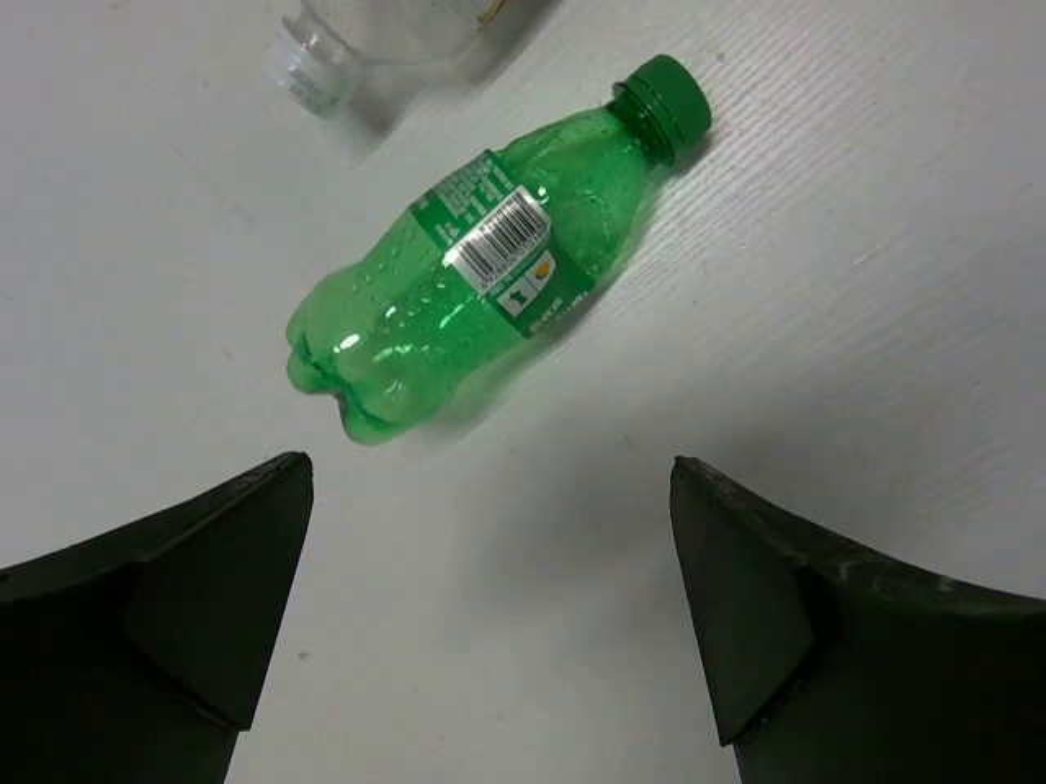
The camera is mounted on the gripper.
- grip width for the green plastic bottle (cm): 5.8
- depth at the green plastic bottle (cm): 18.7
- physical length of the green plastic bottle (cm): 15.4
